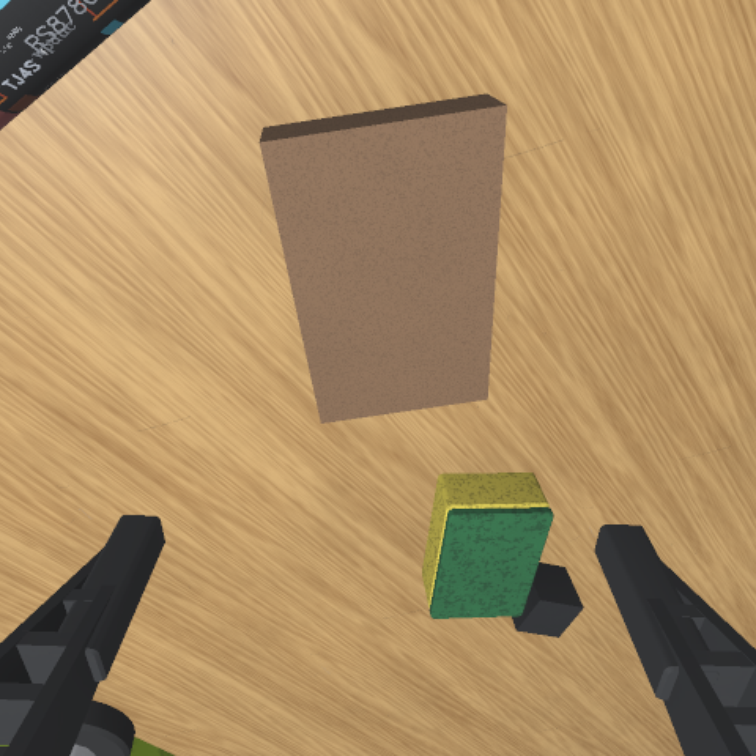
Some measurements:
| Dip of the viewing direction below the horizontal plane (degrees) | 56 |
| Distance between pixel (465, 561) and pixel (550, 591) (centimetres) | 7.7 |
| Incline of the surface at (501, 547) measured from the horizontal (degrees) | 0 |
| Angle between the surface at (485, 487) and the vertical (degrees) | 0 |
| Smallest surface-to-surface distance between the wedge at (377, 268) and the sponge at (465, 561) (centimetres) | 4.6 |
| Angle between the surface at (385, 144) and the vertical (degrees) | 80 |
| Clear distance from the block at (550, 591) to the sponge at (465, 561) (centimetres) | 0.7 |
